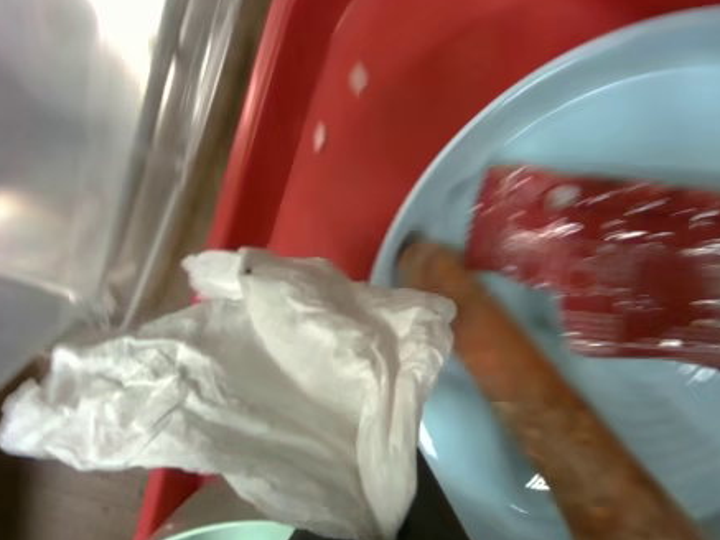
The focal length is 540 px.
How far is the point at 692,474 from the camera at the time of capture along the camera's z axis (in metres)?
0.17

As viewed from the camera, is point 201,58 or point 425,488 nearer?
point 425,488

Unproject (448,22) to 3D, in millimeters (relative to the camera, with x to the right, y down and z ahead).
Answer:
(24, -66, 141)

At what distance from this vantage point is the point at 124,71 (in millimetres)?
148

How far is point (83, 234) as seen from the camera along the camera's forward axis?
0.16 metres

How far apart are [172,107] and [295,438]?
0.10 m

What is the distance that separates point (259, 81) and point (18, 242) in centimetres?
9.0

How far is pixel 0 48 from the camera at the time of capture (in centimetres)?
14.9

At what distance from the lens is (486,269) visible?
149 mm

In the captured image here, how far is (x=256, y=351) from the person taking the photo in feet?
0.30

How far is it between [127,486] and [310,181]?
131 mm

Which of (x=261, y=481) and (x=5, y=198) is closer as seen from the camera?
(x=261, y=481)

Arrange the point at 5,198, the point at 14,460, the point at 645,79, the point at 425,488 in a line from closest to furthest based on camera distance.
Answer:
the point at 425,488 < the point at 645,79 < the point at 5,198 < the point at 14,460

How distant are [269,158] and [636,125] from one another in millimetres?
98

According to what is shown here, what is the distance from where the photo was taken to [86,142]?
0.505 feet

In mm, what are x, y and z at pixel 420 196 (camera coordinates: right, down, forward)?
(17, -20, 146)

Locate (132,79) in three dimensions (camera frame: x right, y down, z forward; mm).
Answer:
(-61, -51, 148)

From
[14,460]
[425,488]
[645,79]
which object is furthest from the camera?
[14,460]

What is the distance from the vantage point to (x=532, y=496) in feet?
0.55

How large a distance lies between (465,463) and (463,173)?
90 mm

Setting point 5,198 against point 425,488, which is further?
point 5,198

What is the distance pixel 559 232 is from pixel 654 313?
0.04 meters

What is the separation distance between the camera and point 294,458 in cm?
7.7
